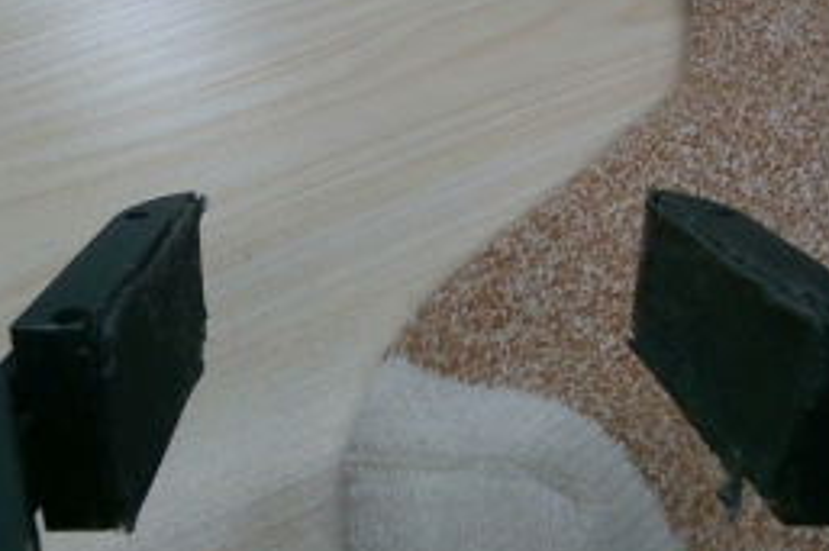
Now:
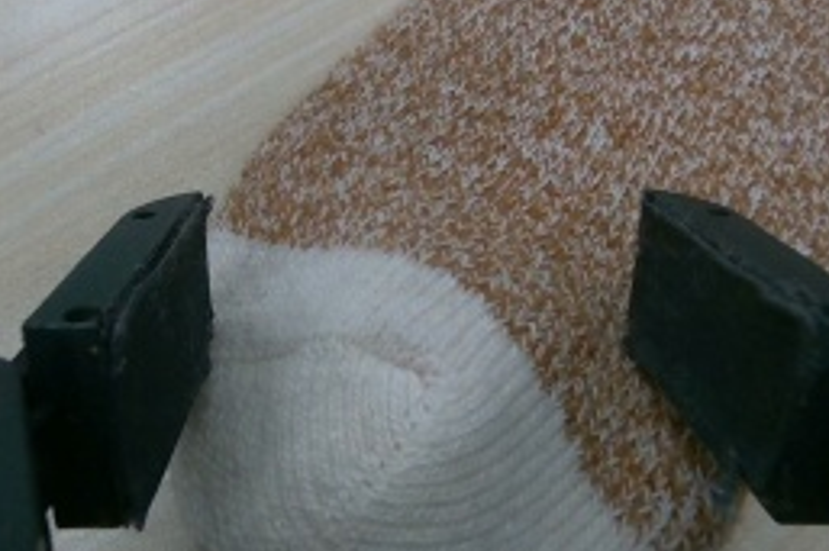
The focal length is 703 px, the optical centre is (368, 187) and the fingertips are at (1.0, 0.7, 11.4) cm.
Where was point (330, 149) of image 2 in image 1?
[492, 306]
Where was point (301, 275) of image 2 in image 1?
[470, 405]
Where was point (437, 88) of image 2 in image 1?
[580, 267]
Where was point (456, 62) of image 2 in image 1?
[597, 248]
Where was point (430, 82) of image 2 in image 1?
[575, 261]
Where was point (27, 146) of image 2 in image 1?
[236, 268]
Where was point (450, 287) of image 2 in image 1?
[597, 432]
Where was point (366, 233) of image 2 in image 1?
[525, 379]
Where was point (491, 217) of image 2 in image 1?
[625, 380]
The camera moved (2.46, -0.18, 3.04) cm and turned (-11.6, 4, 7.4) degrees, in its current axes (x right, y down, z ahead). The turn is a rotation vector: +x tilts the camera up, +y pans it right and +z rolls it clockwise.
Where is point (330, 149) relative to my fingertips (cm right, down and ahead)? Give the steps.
In image 1: (492, 306)
Lens distortion: small
Without the rotation = (492, 306) rotated by (11.6, -4, -7.4) degrees = (446, 149)
Shift in x = 446 − 330 = 116 px
Pixels from centre = 446 − 368 = 78 px
Depth = (focal length × move right − pixels from centre × move ahead) ÷ shift = (703 × 2.46 − 78 × 3.04) ÷ 116 = (1729.38 − 237.12) ÷ 116 = 1492.26 ÷ 116 = 12.9 cm
Right of the camera = (x − centre x) × depth ÷ focal length = (330 − 368) × 12.9 ÷ 703 = -0.7 cm
Down from the camera = (y − centre y) × depth ÷ focal length = (149 − 187) × 12.9 ÷ 703 = -0.7 cm
From the fingertips = (right, down, depth) − fingertips = (-0.7, -0.7, 12.9) − (1.0, 0.7, 11.4) = (-1.7, -1.4, 1.5) cm
Between the fingers? no
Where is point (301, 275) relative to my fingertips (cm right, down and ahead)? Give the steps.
In image 1: (470, 405)
Lens distortion: small
Without the rotation = (470, 405) rotated by (11.6, -4, -7.4) degrees = (434, 244)
Shift in x = 434 − 301 = 133 px
Pixels from centre = 434 − 368 = 66 px
Depth = (focal length × move right − pixels from centre × move ahead) ÷ shift = (703 × 2.46 − 66 × 3.04) ÷ 133 = (1729.38 − 200.64) ÷ 133 = 1528.74 ÷ 133 = 11.5 cm
Right of the camera = (x − centre x) × depth ÷ focal length = (301 − 368) × 11.5 ÷ 703 = -1.1 cm
Down from the camera = (y − centre y) × depth ÷ focal length = (275 − 187) × 11.5 ÷ 703 = 1.4 cm
From the fingertips = (right, down, depth) − fingertips = (-1.1, 1.4, 11.5) − (1.0, 0.7, 11.4) = (-2.1, 0.7, 0.1) cm
Between the fingers? maybe
